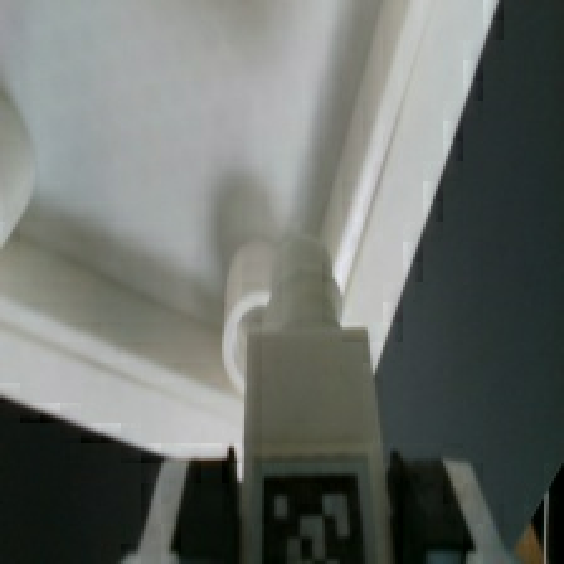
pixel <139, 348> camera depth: 15.9 cm.
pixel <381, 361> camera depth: 20.3 cm.
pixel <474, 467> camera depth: 22.9 cm.
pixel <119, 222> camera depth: 16.5 cm.
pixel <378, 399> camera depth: 21.0 cm.
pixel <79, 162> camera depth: 15.7 cm.
